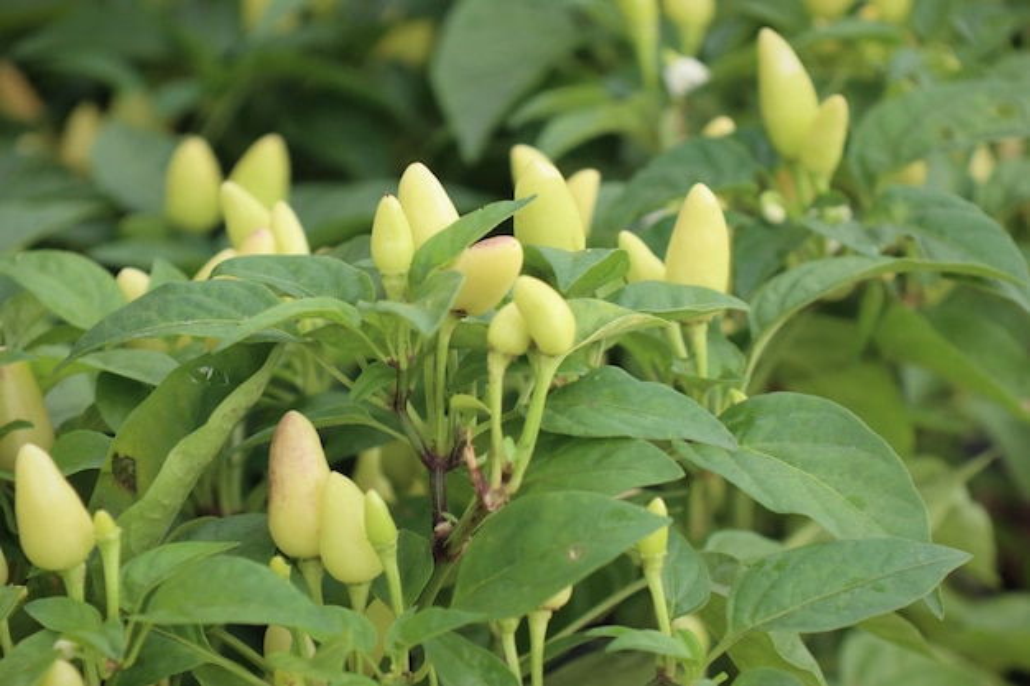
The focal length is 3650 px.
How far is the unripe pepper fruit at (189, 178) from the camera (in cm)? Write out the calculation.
Endpoints: (195, 135), (191, 231)
Real size ~ 3.0 cm
Size in the image = sqrt((195 - 191)**2 + (231 - 135)**2) = 96 px
Distance from the camera = focal length * real size / size in the image = 3650 * 3.0 / 96 = 114.1 cm
